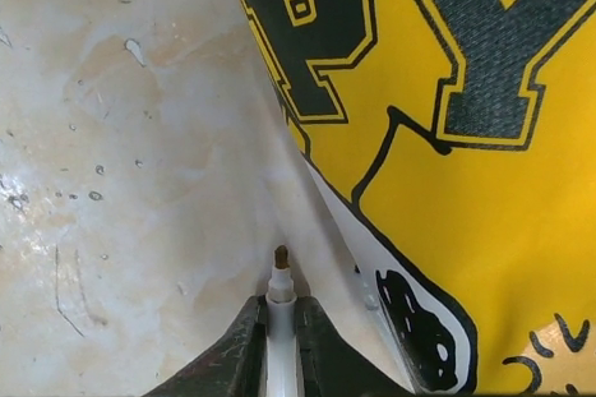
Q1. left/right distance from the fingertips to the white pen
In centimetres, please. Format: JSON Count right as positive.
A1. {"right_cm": -0.1}

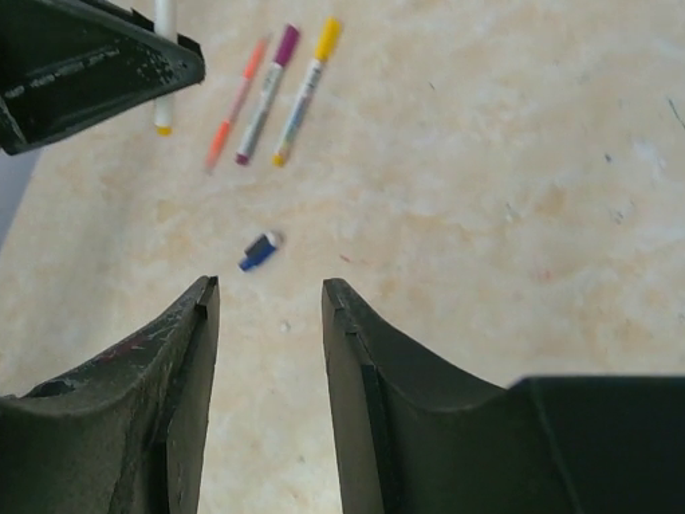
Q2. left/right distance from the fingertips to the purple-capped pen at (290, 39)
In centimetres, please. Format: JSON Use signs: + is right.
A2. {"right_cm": 0.9}

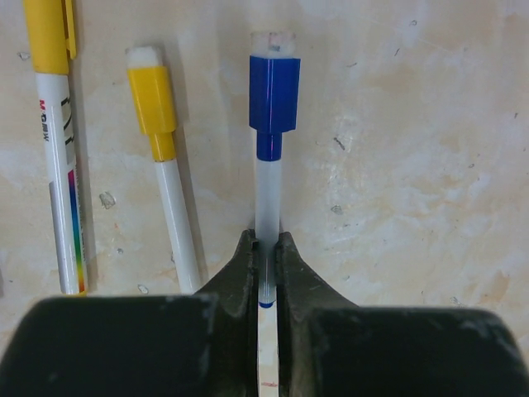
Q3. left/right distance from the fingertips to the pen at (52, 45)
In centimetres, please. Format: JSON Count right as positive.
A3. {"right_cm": -7.8}

